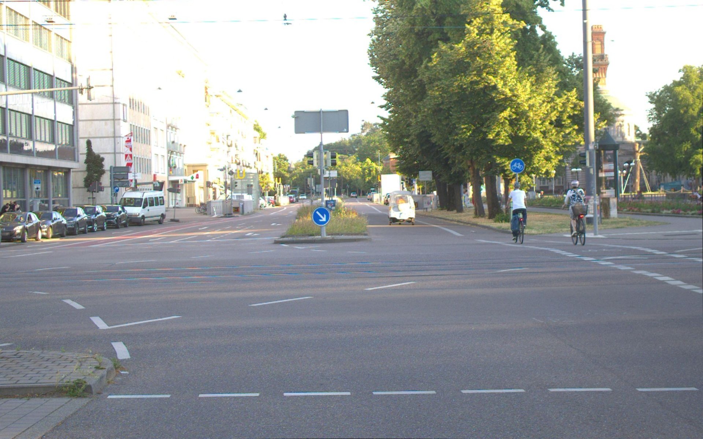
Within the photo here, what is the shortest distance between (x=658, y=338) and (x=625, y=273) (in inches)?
337

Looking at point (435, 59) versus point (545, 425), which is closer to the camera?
point (545, 425)

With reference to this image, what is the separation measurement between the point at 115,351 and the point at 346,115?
33.7 meters

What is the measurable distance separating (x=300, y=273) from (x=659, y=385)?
46.6 feet

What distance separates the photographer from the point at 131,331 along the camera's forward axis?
582 inches

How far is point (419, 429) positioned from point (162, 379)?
10.6ft

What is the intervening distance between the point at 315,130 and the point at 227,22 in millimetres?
19896

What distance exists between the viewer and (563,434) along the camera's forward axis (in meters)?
8.34

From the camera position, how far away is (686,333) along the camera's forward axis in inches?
552

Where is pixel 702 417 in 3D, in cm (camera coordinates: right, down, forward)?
(252, 144, 897)

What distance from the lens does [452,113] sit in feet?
209

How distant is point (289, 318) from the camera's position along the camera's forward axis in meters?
15.9

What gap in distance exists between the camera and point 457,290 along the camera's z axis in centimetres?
1969

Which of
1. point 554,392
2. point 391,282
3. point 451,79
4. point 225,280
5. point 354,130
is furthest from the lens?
point 451,79

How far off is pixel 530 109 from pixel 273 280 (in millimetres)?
36179

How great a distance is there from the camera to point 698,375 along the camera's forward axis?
11023mm

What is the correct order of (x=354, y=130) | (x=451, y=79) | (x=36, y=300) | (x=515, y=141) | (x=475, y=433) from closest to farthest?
1. (x=475, y=433)
2. (x=36, y=300)
3. (x=354, y=130)
4. (x=515, y=141)
5. (x=451, y=79)

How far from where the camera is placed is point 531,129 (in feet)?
194

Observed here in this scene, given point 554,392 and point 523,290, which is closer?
point 554,392

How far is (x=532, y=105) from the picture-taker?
56.4 metres

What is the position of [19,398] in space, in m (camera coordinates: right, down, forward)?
(-2.59, 1.43, 9.83)

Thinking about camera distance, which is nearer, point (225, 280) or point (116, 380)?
point (116, 380)

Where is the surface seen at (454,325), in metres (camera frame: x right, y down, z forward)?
(1.26, 1.31, 14.98)
